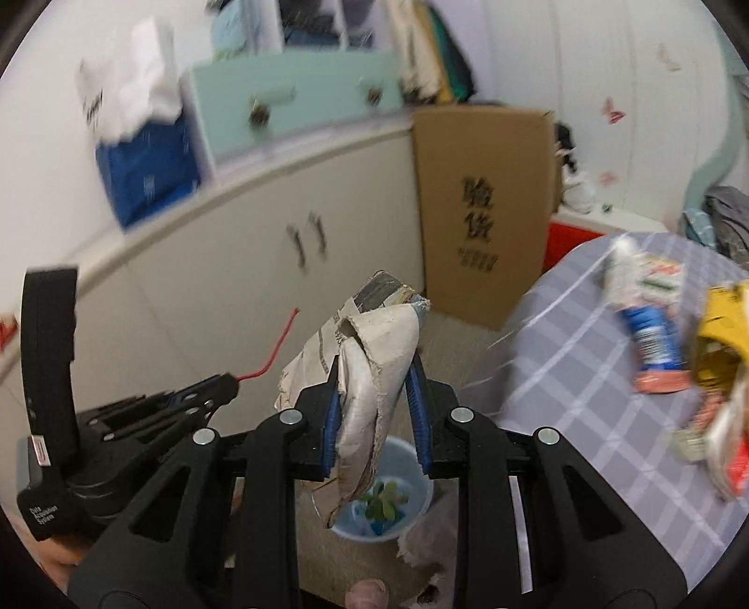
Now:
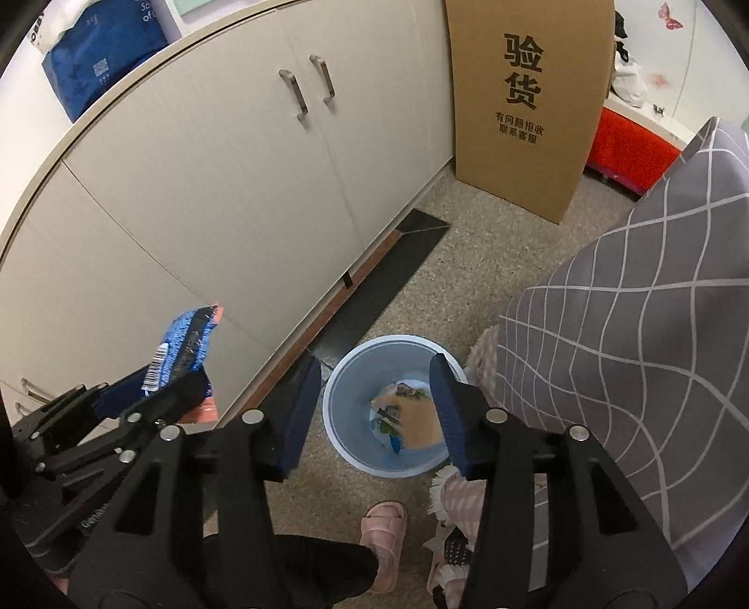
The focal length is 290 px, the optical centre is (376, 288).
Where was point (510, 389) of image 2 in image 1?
hidden
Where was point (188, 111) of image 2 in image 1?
[222, 252]
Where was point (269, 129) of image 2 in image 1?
[278, 273]
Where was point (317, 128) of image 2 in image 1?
[313, 273]
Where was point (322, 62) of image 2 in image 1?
[318, 221]
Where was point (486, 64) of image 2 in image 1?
[448, 207]
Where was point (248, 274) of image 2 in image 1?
[253, 383]
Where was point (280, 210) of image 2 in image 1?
[282, 336]
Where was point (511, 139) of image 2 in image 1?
[472, 270]
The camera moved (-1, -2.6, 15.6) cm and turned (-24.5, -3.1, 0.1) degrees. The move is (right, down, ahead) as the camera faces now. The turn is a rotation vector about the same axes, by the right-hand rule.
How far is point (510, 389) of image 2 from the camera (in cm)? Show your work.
Match in image 1: hidden, so can't triangulate
Depth ≈ 29.7 cm
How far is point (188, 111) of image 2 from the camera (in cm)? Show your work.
Match in image 1: (222, 252)
Lens distortion: too large to triangulate
Depth ≈ 28.1 cm
